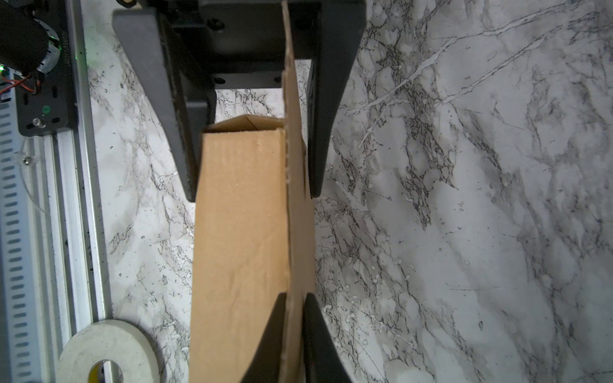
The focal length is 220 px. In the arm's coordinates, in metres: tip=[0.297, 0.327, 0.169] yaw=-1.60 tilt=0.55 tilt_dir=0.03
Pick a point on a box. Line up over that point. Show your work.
Box: at (254, 244)
Spot straight below the gripper: (295, 305)
Gap right in the image ≈ -0.020 m
Gap up in the image ≈ 0.025 m
Image right, in the arm's axes = (cos(yaw), sin(yaw)) = (cos(-1.60), sin(-1.60)) = (-0.029, -1.000)
Image up, in the arm's axes = (-sin(yaw), cos(yaw)) = (1.000, -0.029)
Move = gap right · image right + gap up · image up = -0.020 · (-0.029, -1.000) + 0.025 · (1.000, -0.029) = (0.026, 0.019) m
New position = tip + move = (0.297, 0.327) + (0.026, 0.019) = (0.323, 0.346) m
Length of the move = √(0.026² + 0.019²) = 0.032 m
Already lined up (within 0.02 m)? 0.032 ≥ 0.02, so no
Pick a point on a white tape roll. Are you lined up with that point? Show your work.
White tape roll: at (111, 339)
Spot straight below the gripper: (295, 305)
Gap right in the image ≈ -0.215 m
Gap up in the image ≈ -0.104 m
Image right, in the arm's axes = (cos(yaw), sin(yaw)) = (cos(-1.60), sin(-1.60)) = (-0.029, -1.000)
Image up, in the arm's axes = (-sin(yaw), cos(yaw)) = (1.000, -0.029)
Move = gap right · image right + gap up · image up = -0.215 · (-0.029, -1.000) + (-0.104) · (1.000, -0.029) = (-0.098, 0.218) m
New position = tip + move = (0.297, 0.327) + (-0.098, 0.218) = (0.199, 0.545) m
Length of the move = √((-0.098)² + 0.218²) = 0.239 m
Lined up (within 0.02 m)? 0.239 ≥ 0.02, so no
